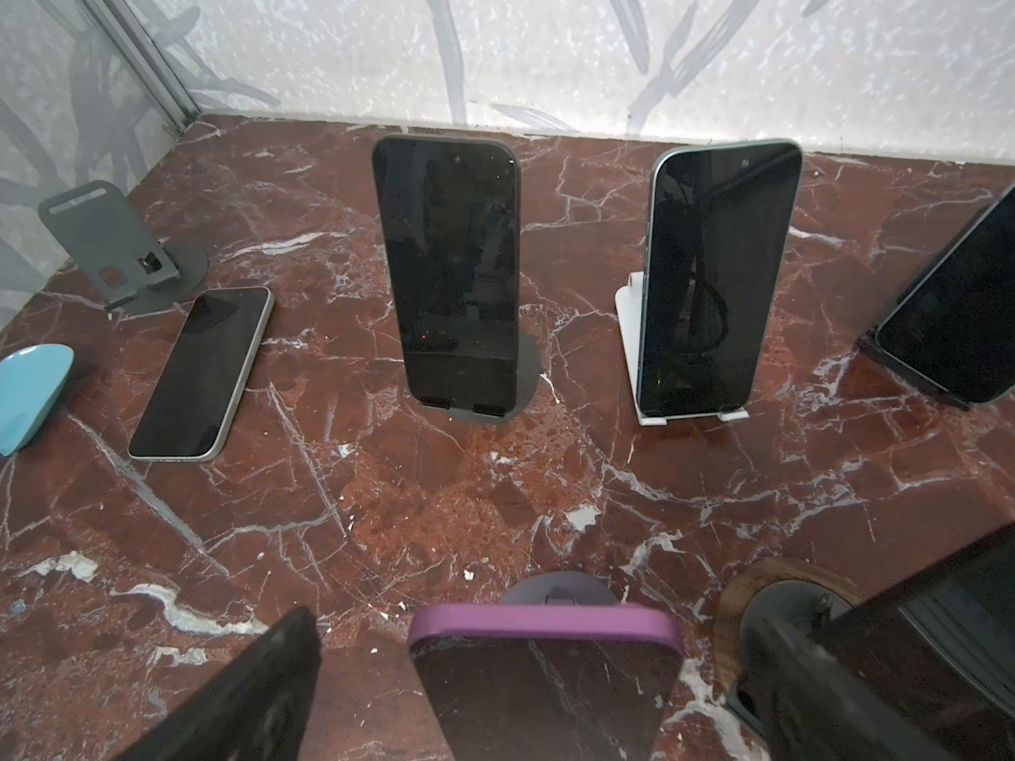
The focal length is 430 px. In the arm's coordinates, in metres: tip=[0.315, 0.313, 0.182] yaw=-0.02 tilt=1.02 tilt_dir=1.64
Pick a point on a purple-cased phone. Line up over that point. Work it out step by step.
Purple-cased phone: at (545, 679)
Where the gripper would land: (527, 632)
Gap right in the image ~ 0.002 m
Gap up in the image ~ -0.010 m
Image right, in the arm's axes = (cos(yaw), sin(yaw)) = (cos(-0.02), sin(-0.02)) = (1.000, -0.020)
Image up, in the arm's axes = (-sin(yaw), cos(yaw)) = (0.020, 1.000)
Move = gap right * image right + gap up * image up = 0.002 * (1.000, -0.020) + (-0.010) * (0.020, 1.000) = (0.002, -0.010) m
New position = tip + move = (0.315, 0.313) + (0.002, -0.010) = (0.317, 0.303) m
Distance to move = sqrt(0.002**2 + (-0.010)**2) = 0.010 m
Lined up already (within 0.02 m)? 0.010 < 0.02, so yes
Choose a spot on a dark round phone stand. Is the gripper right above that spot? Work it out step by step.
Dark round phone stand: at (559, 590)
Where the gripper would land: (527, 632)
Gap right in the image ~ -0.001 m
Gap up in the image ~ 0.028 m
Image right, in the arm's axes = (cos(yaw), sin(yaw)) = (cos(-0.02), sin(-0.02)) = (1.000, -0.020)
Image up, in the arm's axes = (-sin(yaw), cos(yaw)) = (0.020, 1.000)
Move = gap right * image right + gap up * image up = -0.001 * (1.000, -0.020) + 0.028 * (0.020, 1.000) = (0.000, 0.028) m
New position = tip + move = (0.315, 0.313) + (0.000, 0.028) = (0.315, 0.341) m
Distance to move = sqrt(0.000**2 + 0.028**2) = 0.028 m
Lined up (within 0.02 m)? 0.028 >= 0.02, so no
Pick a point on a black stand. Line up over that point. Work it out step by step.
Black stand: at (873, 344)
Where the gripper would land: (527, 632)
Gap right in the image ~ 0.222 m
Gap up in the image ~ 0.168 m
Image right, in the arm's axes = (cos(yaw), sin(yaw)) = (cos(-0.02), sin(-0.02)) = (1.000, -0.020)
Image up, in the arm's axes = (-sin(yaw), cos(yaw)) = (0.020, 1.000)
Move = gap right * image right + gap up * image up = 0.222 * (1.000, -0.020) + 0.168 * (0.020, 1.000) = (0.225, 0.164) m
New position = tip + move = (0.315, 0.313) + (0.225, 0.164) = (0.540, 0.477) m
Distance to move = sqrt(0.225**2 + 0.164**2) = 0.278 m
Lined up already (within 0.02 m)? 0.278 >= 0.02, so no
